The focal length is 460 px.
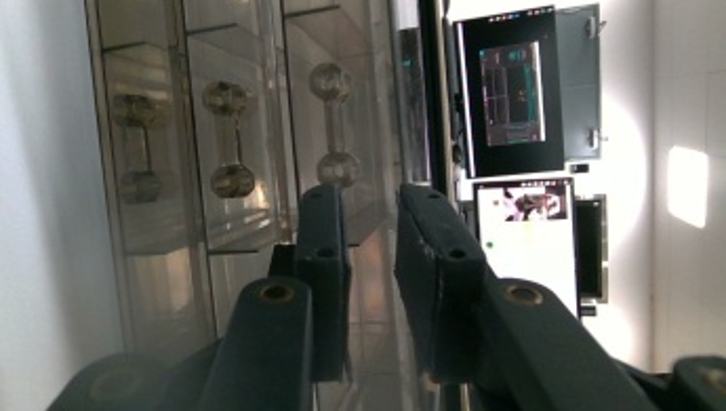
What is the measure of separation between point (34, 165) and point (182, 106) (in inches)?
1.83

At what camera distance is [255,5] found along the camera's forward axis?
0.410ft

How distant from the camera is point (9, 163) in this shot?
0.395 feet

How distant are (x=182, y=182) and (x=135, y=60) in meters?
0.04

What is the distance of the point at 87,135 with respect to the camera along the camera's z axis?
0.485ft

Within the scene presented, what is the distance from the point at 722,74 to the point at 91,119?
3488 mm

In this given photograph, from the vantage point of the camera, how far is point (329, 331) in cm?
7.7

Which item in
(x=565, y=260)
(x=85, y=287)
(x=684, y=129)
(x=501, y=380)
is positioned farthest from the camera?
(x=684, y=129)

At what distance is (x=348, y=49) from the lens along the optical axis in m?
0.11

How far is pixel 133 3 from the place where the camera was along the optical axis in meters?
0.14

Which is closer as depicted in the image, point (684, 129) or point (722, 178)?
point (722, 178)

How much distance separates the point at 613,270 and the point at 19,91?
4.16 meters

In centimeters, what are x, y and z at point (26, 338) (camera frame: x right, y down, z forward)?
(-9.6, 3.8, 12.3)

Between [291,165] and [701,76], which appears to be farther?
[701,76]

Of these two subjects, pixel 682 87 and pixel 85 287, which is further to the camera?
pixel 682 87

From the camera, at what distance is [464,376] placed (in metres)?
0.08

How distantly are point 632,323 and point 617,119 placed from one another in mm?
1614

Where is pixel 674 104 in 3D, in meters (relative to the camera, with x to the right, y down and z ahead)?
(2.074, -0.679, 3.182)

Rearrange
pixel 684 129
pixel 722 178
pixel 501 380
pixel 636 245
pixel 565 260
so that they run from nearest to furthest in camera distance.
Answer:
pixel 501 380, pixel 565 260, pixel 722 178, pixel 684 129, pixel 636 245

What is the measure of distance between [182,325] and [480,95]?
168.6 centimetres

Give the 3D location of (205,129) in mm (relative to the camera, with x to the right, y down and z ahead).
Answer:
(-51, -25, 144)

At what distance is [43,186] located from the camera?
0.429 ft

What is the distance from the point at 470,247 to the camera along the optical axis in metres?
0.08
